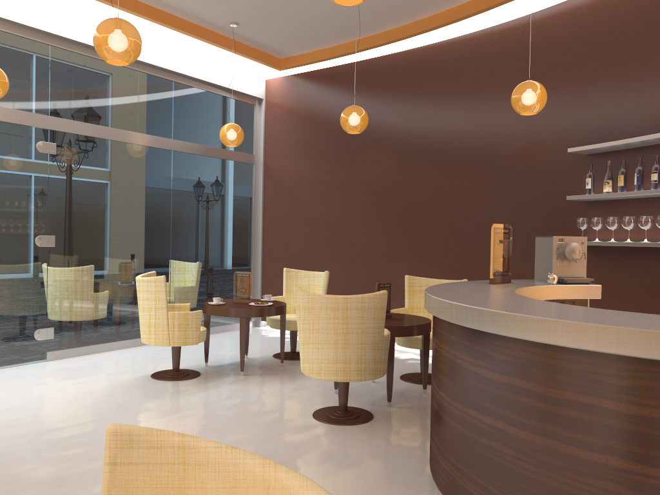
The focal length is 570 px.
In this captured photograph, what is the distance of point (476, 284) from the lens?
3.84 meters

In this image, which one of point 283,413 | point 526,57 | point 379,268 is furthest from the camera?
point 379,268

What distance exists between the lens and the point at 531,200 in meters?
5.99

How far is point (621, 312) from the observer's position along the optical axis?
2.41 meters

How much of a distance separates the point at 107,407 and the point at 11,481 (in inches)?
55.3

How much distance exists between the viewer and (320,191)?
8.14 meters

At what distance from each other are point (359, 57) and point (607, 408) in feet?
21.6

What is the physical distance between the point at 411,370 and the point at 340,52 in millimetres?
4293

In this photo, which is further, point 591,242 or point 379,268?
point 379,268

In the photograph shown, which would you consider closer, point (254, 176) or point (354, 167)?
point (354, 167)

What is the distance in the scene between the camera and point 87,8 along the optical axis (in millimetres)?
6304

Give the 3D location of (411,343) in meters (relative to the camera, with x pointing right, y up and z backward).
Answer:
(0.78, -0.92, -5.49)

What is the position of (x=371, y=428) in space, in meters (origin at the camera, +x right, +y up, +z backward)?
(0.30, -1.33, -4.19)

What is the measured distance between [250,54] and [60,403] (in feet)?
16.9

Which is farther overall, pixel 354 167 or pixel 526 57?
pixel 354 167

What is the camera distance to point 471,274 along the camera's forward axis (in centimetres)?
659

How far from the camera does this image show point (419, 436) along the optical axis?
13.3 feet

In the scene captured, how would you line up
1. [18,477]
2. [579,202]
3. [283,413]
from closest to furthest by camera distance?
1. [18,477]
2. [283,413]
3. [579,202]

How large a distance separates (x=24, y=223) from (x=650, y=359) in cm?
587

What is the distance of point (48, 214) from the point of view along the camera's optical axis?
20.2 ft

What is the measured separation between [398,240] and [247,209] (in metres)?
2.54

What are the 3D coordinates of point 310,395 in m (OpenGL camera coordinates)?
(-0.17, -1.31, -5.05)

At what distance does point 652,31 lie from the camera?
4878 millimetres
